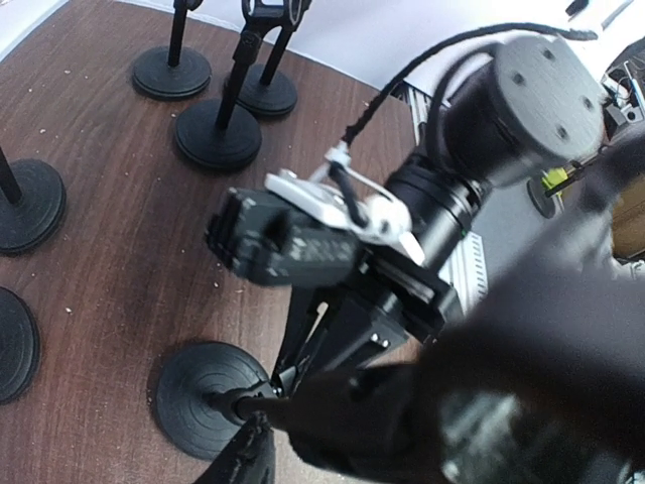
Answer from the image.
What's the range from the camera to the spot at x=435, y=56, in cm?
59.5 centimeters.

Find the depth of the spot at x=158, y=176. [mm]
340 millimeters.

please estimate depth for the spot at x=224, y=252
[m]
0.103 meters.

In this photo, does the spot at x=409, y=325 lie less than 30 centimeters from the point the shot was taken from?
Yes.

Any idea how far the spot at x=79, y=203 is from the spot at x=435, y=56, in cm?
66.7 centimeters.

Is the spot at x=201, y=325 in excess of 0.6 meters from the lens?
No.

